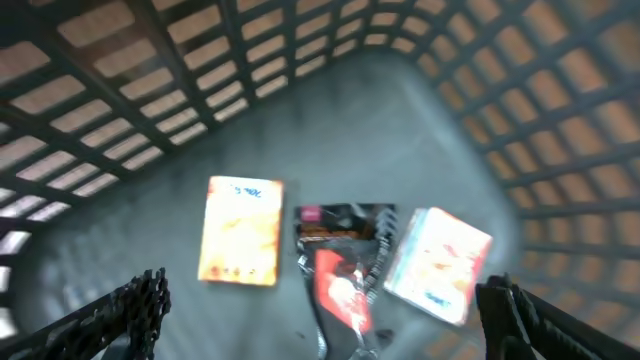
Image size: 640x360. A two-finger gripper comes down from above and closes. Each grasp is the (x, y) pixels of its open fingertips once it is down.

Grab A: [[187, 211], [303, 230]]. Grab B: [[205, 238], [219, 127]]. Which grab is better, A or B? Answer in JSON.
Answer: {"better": "A", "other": "finger_hits_object"}

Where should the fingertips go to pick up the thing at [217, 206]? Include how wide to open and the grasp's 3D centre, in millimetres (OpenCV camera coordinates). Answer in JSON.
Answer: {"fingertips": [[195, 226], [292, 232]], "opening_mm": 74, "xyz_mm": [-59, 37, 250]}

